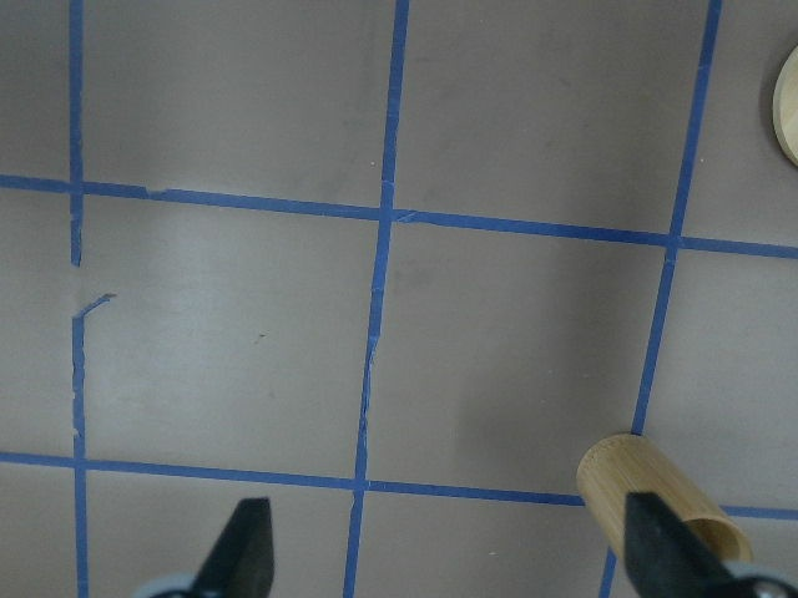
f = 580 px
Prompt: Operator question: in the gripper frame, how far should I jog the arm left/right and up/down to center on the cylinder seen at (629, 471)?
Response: right 16.6 cm, down 11.0 cm

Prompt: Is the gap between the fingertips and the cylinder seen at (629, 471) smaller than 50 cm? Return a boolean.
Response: true

